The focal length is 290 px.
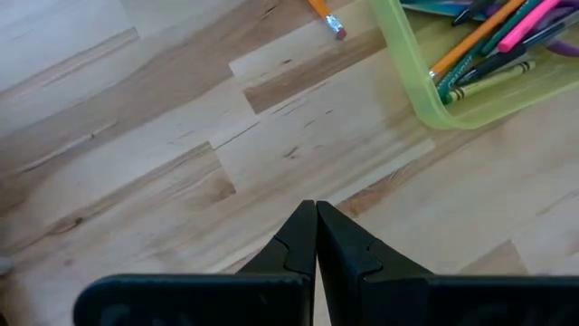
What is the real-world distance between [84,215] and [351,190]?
0.636ft

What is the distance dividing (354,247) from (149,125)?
0.190 meters

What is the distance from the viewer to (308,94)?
22.2 cm

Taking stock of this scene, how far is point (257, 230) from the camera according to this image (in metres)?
0.216

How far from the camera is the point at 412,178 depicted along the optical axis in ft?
0.748

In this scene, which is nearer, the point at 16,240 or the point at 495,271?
the point at 16,240

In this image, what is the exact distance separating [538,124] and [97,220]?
352mm

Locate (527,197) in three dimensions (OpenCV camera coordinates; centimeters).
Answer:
(19.3, 2.6, 23.7)

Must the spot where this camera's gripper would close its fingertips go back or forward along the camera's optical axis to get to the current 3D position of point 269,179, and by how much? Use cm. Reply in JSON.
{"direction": "forward", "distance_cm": 10.9}

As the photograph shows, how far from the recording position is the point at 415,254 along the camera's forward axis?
22.7 centimetres

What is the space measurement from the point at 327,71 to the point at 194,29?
4.08 inches

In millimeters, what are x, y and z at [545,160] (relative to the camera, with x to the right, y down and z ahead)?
(210, -4, 239)

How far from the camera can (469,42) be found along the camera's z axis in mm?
220

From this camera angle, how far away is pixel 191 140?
21.4cm

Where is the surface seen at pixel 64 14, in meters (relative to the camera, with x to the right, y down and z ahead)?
(-0.162, -0.108, 0.207)

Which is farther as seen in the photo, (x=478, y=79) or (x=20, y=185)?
(x=478, y=79)

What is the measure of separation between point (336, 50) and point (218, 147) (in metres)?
0.117

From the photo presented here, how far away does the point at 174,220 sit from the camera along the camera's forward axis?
0.692 feet

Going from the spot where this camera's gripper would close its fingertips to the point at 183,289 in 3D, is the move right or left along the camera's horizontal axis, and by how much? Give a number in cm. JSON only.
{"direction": "left", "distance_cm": 2.3}

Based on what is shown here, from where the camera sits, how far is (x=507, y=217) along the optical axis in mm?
235

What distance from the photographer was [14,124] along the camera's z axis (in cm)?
20.2

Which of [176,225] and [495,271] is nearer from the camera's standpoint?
[176,225]

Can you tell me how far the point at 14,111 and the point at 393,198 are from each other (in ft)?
0.918

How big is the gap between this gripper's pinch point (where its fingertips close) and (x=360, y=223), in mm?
124

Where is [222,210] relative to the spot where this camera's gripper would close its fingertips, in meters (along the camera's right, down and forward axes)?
(-0.061, 0.014, 0.105)
